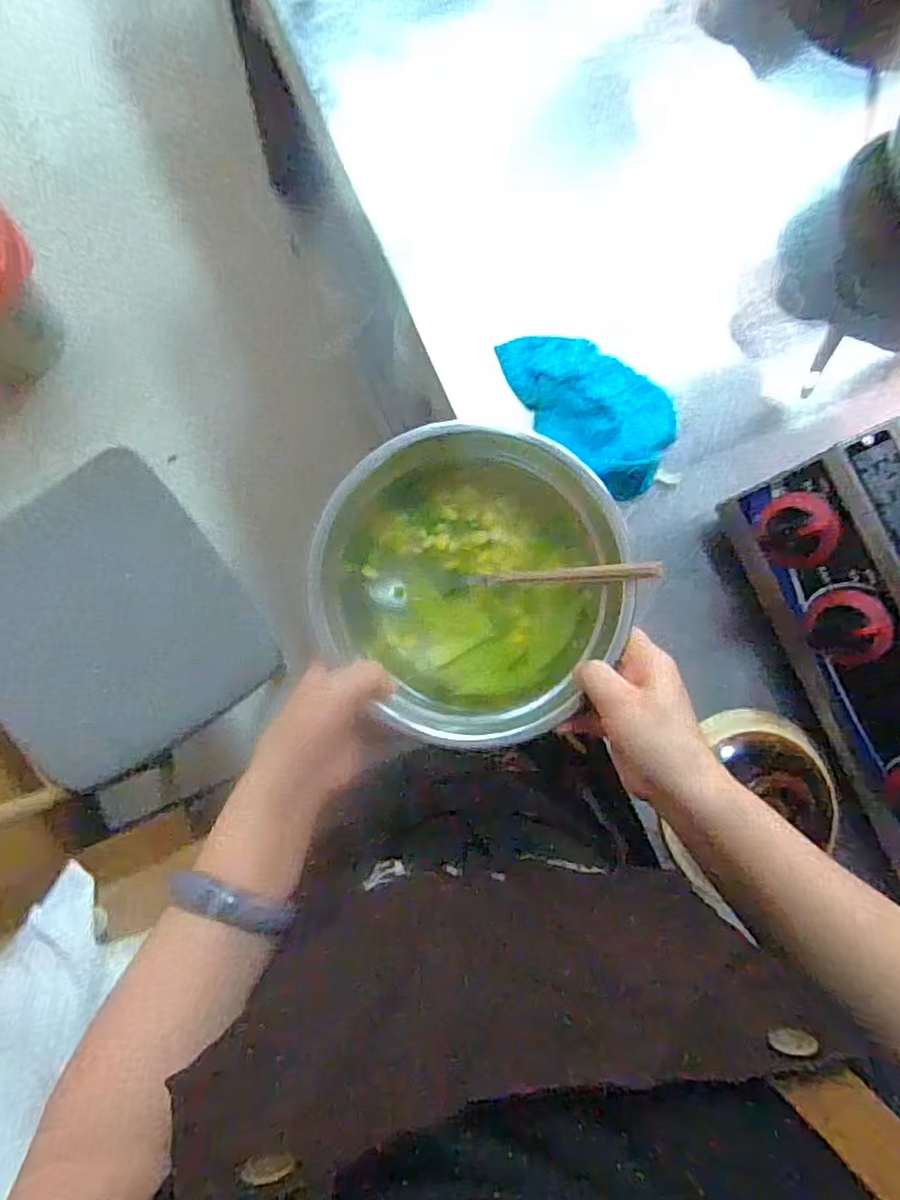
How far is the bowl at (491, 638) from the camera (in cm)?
44.3
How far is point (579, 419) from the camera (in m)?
0.54
